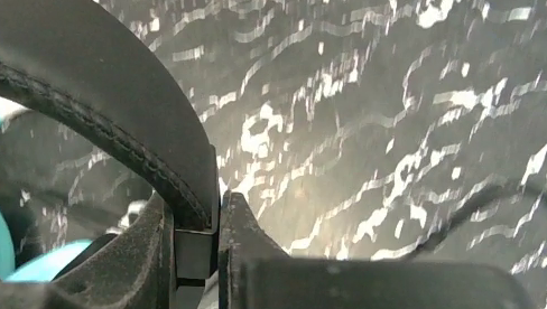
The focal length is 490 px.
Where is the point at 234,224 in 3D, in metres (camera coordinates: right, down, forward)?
(-0.009, 0.016, 0.111)

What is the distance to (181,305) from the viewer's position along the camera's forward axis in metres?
0.126

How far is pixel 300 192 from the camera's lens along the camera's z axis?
41.3 centimetres

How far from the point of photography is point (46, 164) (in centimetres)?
40.0

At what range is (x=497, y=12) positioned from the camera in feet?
1.457

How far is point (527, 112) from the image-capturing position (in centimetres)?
43.6

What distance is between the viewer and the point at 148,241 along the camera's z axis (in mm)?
100

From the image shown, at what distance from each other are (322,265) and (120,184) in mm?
384

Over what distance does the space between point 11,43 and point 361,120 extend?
36.8 cm

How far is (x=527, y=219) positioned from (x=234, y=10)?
0.305 metres

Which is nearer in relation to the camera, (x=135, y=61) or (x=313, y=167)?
(x=135, y=61)

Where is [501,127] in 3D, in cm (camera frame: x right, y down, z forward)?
(19.3, -2.4, 43.2)

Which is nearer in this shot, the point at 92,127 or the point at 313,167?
the point at 92,127

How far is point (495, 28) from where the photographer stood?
1.451 ft

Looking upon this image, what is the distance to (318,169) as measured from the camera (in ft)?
1.367

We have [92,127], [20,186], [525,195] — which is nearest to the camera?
[92,127]

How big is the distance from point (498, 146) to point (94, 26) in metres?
0.406

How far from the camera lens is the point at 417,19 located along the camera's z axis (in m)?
0.438

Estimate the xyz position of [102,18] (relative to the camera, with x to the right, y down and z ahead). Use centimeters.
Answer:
(-3.5, -2.8, 9.7)

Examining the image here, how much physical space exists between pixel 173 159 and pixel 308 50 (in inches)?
13.57

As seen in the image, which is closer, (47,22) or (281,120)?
(47,22)

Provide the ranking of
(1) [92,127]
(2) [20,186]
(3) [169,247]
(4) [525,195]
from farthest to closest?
(4) [525,195]
(2) [20,186]
(3) [169,247]
(1) [92,127]

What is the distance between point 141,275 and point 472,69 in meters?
0.420
